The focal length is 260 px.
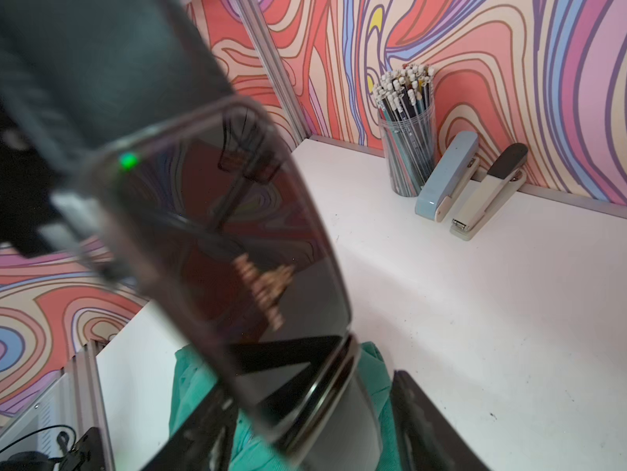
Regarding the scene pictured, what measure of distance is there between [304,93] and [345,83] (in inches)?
5.93

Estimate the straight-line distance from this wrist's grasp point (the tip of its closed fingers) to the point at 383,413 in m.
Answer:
0.255

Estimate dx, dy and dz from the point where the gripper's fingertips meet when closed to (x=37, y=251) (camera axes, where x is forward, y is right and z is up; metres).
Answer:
(0.009, -0.110, 0.045)

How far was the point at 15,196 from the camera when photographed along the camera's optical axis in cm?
9.3

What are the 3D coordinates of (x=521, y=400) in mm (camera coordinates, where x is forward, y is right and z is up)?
(281, 225, -166)

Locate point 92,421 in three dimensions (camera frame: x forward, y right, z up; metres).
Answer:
(0.477, -0.396, -0.311)

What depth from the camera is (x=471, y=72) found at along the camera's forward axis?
0.389 meters

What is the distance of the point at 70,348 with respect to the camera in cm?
59.0

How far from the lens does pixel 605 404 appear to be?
256 millimetres

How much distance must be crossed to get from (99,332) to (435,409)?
78.0 cm

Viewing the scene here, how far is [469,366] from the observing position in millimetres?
315

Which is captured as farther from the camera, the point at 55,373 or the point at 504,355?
the point at 55,373

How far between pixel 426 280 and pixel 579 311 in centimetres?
16.9

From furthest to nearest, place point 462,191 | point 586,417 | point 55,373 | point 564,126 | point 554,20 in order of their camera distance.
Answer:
point 55,373
point 462,191
point 564,126
point 554,20
point 586,417

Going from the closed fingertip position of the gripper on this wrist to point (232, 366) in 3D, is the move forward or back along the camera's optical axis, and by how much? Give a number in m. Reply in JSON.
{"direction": "back", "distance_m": 0.040}

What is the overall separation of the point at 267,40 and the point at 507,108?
0.523 m

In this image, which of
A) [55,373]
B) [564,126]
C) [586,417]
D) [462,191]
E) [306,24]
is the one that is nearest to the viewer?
[586,417]

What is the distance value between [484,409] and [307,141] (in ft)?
2.158

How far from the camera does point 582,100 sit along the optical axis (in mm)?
325

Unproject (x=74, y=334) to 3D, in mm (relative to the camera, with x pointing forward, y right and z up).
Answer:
(585, -524, -202)

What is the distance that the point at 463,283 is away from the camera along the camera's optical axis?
371 mm

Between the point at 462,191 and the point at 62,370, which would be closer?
the point at 462,191

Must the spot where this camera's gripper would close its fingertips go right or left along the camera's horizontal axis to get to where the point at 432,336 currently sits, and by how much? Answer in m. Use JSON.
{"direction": "right", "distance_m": 0.157}

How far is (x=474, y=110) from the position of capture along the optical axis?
0.423m

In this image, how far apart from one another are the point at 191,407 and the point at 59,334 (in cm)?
41.7

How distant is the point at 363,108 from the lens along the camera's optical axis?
0.577m

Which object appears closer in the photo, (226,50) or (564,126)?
(564,126)
